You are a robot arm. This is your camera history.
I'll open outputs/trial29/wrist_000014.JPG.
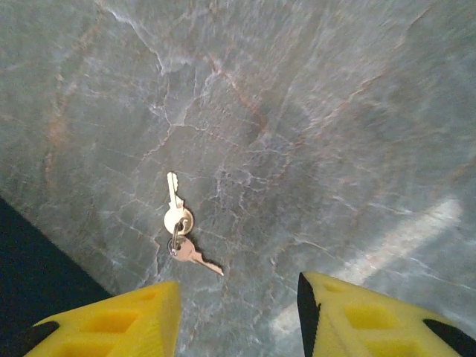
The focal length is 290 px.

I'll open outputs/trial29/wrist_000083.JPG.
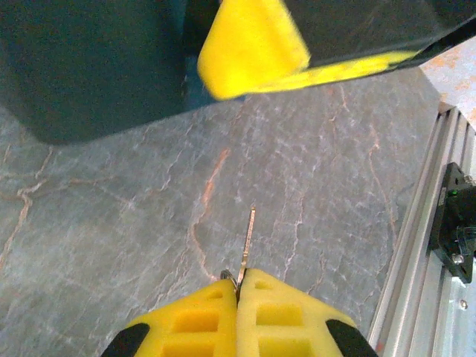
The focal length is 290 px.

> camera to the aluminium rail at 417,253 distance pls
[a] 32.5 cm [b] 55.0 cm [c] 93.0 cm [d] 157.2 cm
a
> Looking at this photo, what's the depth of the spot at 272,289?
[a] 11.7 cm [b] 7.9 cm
b
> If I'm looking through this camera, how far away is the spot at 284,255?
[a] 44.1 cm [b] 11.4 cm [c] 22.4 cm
c
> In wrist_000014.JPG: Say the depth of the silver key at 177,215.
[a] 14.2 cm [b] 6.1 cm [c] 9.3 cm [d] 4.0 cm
a
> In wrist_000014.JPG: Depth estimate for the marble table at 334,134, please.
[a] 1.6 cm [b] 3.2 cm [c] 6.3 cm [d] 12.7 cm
d
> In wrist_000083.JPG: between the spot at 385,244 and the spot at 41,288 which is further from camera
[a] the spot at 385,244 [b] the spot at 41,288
a
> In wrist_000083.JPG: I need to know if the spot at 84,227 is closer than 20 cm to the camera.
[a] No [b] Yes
b
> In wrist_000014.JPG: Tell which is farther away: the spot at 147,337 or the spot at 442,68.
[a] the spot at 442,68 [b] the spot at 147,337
a
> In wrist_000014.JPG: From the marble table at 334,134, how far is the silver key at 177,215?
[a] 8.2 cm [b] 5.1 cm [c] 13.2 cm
a
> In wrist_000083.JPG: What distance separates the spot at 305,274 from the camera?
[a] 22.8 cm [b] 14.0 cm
a
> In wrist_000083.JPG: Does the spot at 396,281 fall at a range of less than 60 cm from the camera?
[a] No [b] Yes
b
